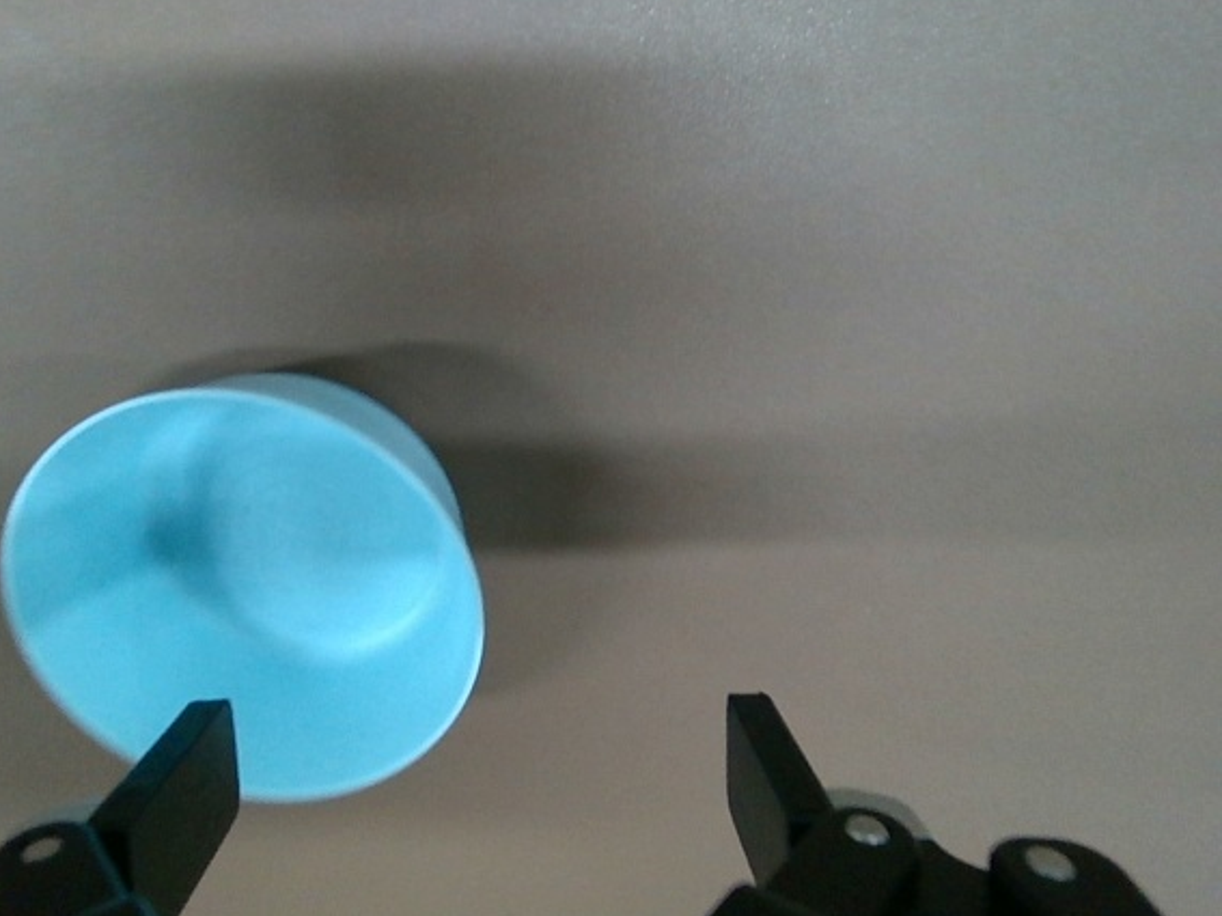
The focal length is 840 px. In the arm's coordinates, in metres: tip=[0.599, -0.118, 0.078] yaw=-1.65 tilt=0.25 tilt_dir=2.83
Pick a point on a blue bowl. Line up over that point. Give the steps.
Blue bowl: pixel (242, 615)
Where the gripper would land: (514, 512)
Gap right in the picture ≈ -0.087 m
Gap up in the picture ≈ -0.038 m
Picture right, in the arm's axes = (cos(yaw), sin(yaw)) = (cos(-1.65), sin(-1.65)) = (-0.079, -0.997)
Picture up, in the arm's axes = (-sin(yaw), cos(yaw)) = (0.997, -0.079)
Move = gap right × picture right + gap up × picture up = -0.087 × (-0.079, -0.997) + (-0.038) × (0.997, -0.079) = (-0.031, 0.090) m
Goal = tip + move = (0.599, -0.118) + (-0.031, 0.090) = (0.568, -0.028) m
Length of the move = √((-0.031)² + 0.090²) = 0.095 m
Lined up before moving (within 0.02 m)? 0.095 ≥ 0.02, so no
